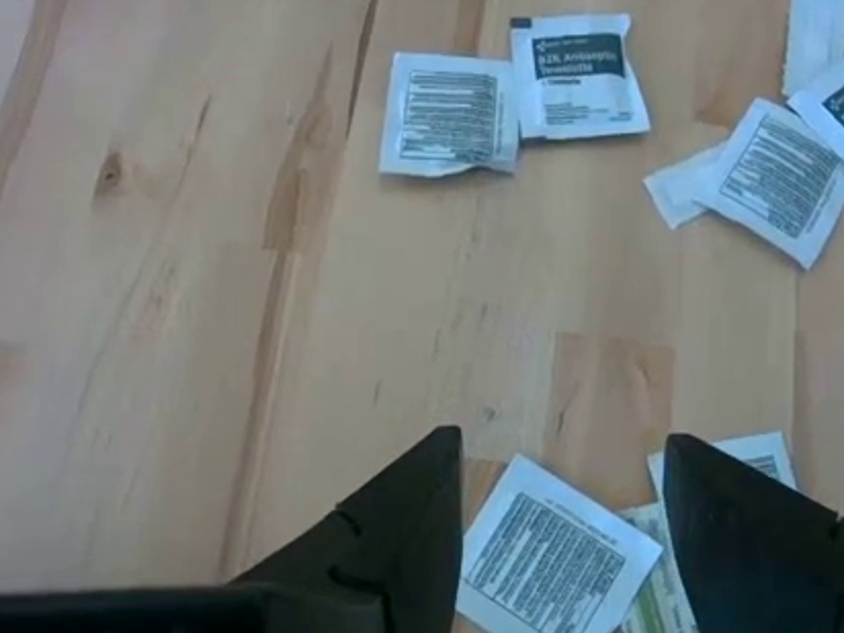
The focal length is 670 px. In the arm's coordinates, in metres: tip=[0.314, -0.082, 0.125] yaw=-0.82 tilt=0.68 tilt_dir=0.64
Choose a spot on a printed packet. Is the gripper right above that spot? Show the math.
Printed packet: at (550, 564)
Where the gripper would land: (511, 513)
Error right in the image ≈ 0.013 m
Error up in the image ≈ -0.016 m
Image right, in the arm's axes = (cos(yaw), sin(yaw)) = (cos(-0.82), sin(-0.82)) = (0.682, -0.731)
Image up, in the arm's axes = (-sin(yaw), cos(yaw)) = (0.731, 0.682)
Move = error right × image right + error up × image up = 0.013 × (0.682, -0.731) + (-0.016) × (0.731, 0.682) = (-0.003, -0.020) m
Target = tip + move = (0.314, -0.082) + (-0.003, -0.020) = (0.311, -0.102) m
Length of the move = √((-0.003)² + (-0.020)²) = 0.02022 m
Lined up (within 0.02 m)? 0.02022 ≥ 0.02, so no
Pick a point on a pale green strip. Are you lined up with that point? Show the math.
Pale green strip: at (658, 629)
Where the gripper would land: (511, 513)
Error right in the image ≈ 0.048 m
Error up in the image ≈ -0.037 m
Image right, in the arm's axes = (cos(yaw), sin(yaw)) = (cos(-0.82), sin(-0.82)) = (0.682, -0.731)
Image up, in the arm's axes = (-sin(yaw), cos(yaw)) = (0.731, 0.682)
Move = error right × image right + error up × image up = 0.048 × (0.682, -0.731) + (-0.037) × (0.731, 0.682) = (0.006, -0.060) m
Target = tip + move = (0.314, -0.082) + (0.006, -0.060) = (0.320, -0.142) m
Length of the move = √(0.006² + (-0.060)²) = 0.060 m
Lined up (within 0.02 m)? 0.060 ≥ 0.02, so no
